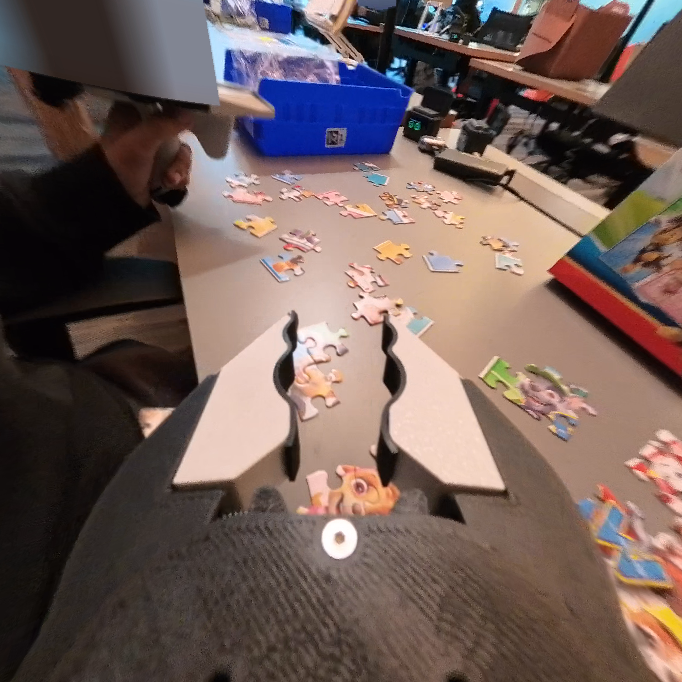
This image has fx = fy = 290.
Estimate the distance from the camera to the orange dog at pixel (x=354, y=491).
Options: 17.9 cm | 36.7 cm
17.9 cm
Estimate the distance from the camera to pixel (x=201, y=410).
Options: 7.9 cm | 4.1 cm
7.9 cm
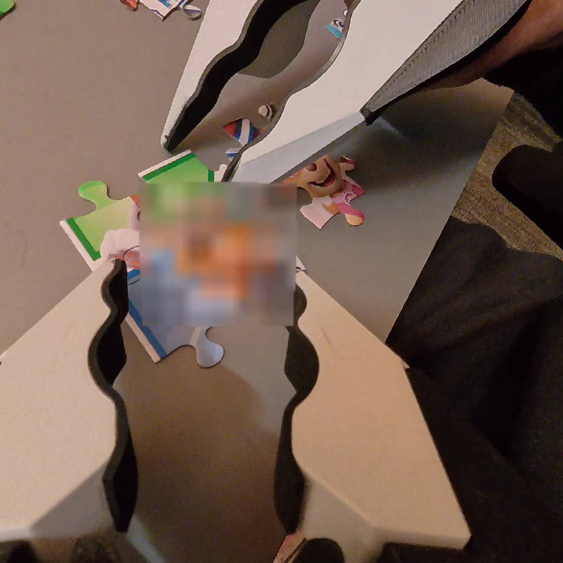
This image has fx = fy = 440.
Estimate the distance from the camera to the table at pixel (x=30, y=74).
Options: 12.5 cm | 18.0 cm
18.0 cm
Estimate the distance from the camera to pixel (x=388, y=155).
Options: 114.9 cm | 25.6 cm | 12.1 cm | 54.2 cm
25.6 cm
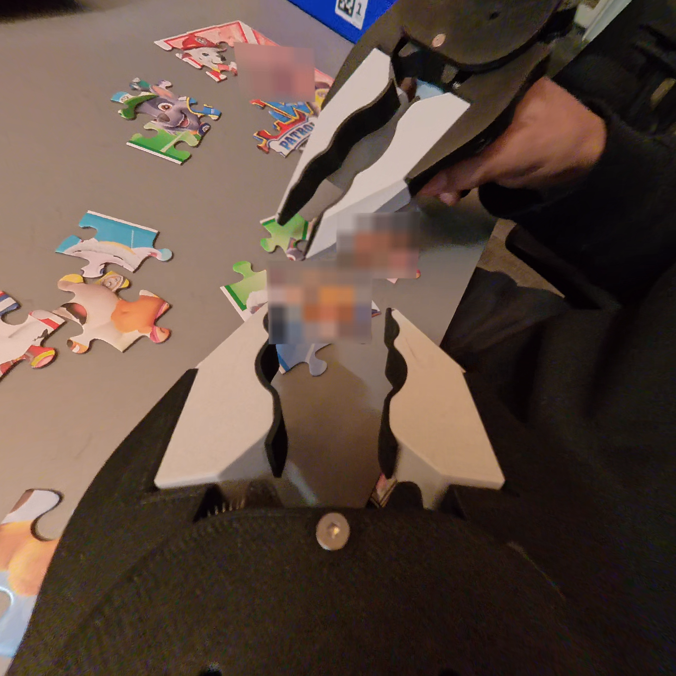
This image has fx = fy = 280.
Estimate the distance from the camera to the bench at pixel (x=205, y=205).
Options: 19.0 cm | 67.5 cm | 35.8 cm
19.0 cm
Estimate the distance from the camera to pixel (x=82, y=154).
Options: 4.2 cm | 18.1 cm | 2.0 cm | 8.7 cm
18.1 cm
